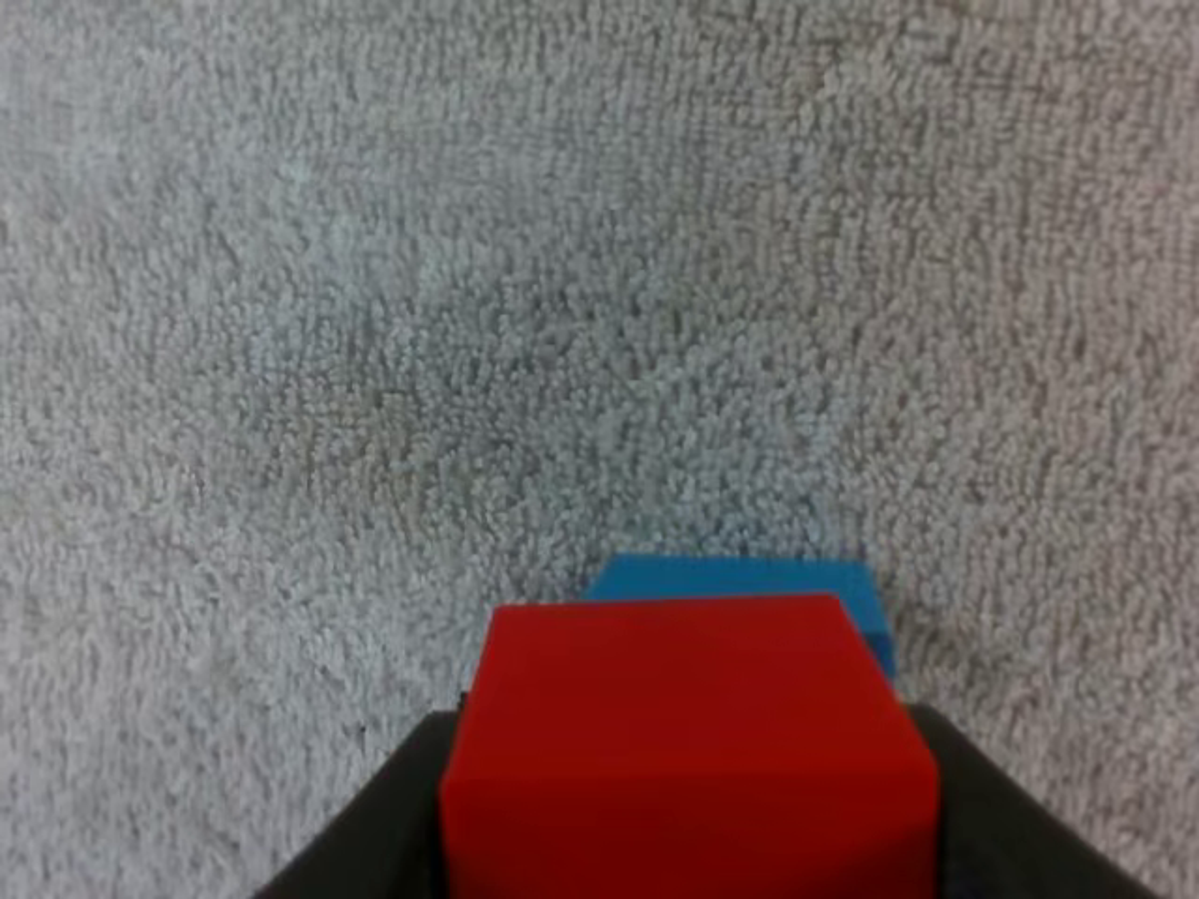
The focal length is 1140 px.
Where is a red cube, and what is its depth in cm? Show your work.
Position in the image: (705, 748)
Edge pixels: (456, 747), (924, 747)
Size in pixels = 924 − 456 = 468 px
True size ≈ 3.8 cm
Depth = focal length × true size ÷ size in pixels = 1140 × 3.8 ÷ 468 = 9.3 cm
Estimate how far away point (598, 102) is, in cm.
17.3
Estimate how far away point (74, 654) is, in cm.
19.2
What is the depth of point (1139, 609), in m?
0.169
